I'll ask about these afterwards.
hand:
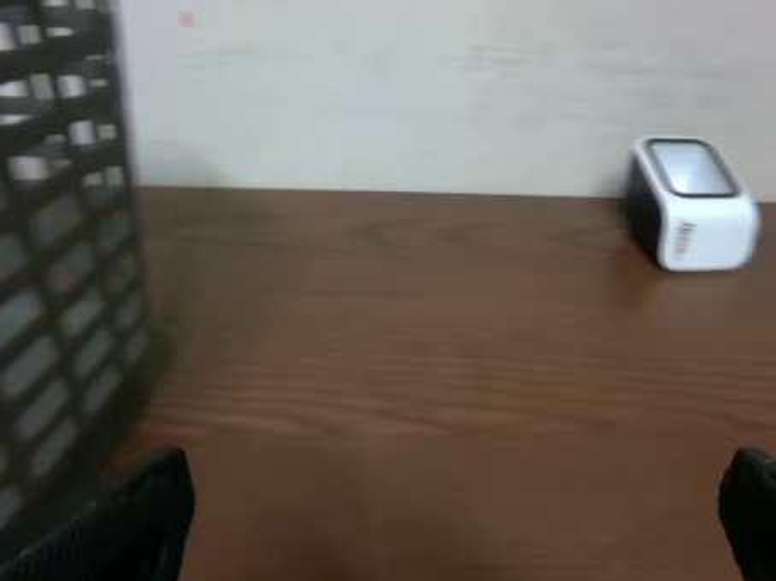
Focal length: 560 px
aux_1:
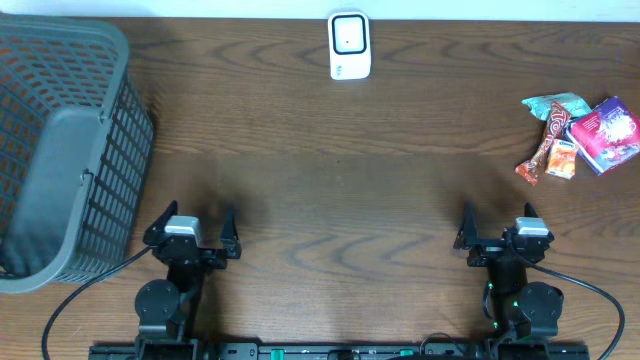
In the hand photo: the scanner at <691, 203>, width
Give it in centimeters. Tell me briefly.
Around 11.9 centimetres, I'd say.

